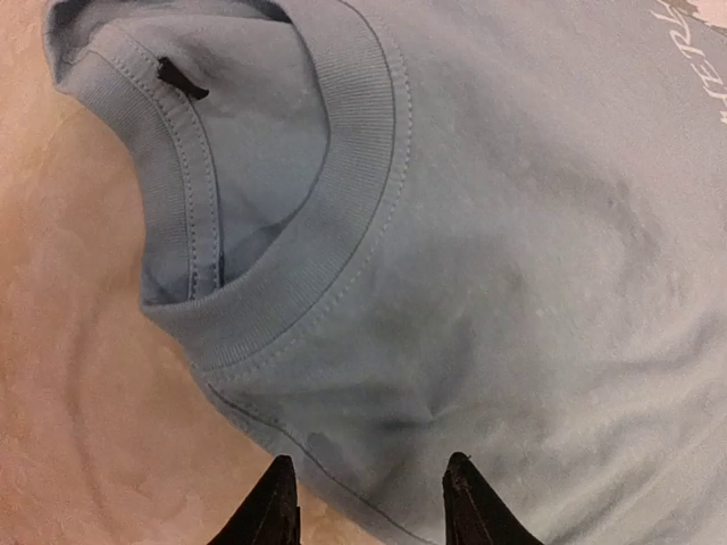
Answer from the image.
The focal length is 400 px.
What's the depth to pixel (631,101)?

From where the picture was taken, pixel (631,101) is about 10.6 cm away.

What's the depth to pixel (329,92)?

From where the picture was taken, pixel (329,92) is about 10.6 cm away.

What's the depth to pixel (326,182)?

From where the picture was taken, pixel (326,182) is about 10.9 cm away.

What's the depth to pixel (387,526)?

From where the picture was taken, pixel (387,526) is about 10.9 cm away.

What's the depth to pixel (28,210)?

From where the picture was taken, pixel (28,210) is about 12.2 cm away.

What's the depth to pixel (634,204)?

From where the picture was taken, pixel (634,204) is about 10.5 cm away.

